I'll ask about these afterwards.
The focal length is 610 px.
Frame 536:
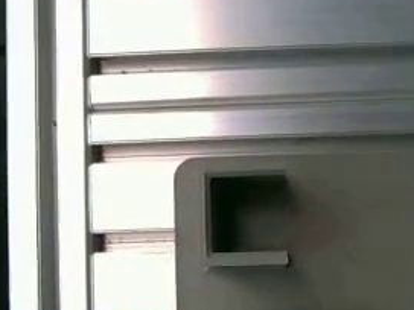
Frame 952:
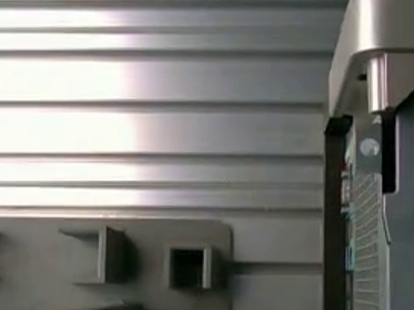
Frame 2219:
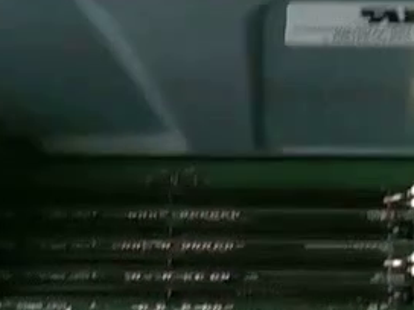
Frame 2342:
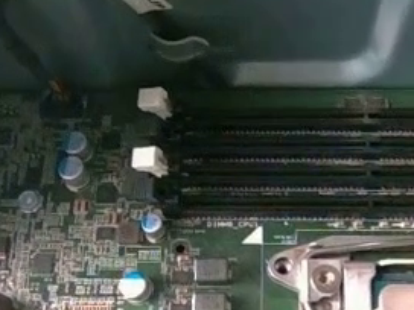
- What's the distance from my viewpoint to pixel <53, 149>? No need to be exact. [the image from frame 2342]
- Around 8 inches.
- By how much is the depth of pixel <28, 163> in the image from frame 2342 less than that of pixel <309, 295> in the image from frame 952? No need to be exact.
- 8 inches.
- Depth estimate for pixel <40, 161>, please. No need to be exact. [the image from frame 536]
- Around 11 inches.
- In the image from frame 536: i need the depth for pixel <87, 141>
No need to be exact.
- Around 11 inches.
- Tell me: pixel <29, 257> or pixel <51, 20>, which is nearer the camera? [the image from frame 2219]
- Pixel <51, 20>.
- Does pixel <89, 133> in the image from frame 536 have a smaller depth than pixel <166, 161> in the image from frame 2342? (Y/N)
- N.
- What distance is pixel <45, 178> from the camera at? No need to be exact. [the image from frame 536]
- Around 11 inches.
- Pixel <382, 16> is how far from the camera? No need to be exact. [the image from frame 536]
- Around 11 inches.
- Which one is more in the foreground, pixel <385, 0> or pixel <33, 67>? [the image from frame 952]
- Pixel <385, 0>.
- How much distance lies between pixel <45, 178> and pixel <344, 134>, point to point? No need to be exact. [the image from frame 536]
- Around 5 inches.
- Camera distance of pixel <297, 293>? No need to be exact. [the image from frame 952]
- Around 17 inches.
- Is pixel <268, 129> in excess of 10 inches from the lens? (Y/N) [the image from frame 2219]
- N.
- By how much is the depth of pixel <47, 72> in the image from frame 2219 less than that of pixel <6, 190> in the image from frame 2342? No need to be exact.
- 3 inches.
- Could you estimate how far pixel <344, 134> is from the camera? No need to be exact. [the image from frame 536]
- Around 11 inches.
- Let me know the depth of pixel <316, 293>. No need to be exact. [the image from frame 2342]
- Around 7 inches.
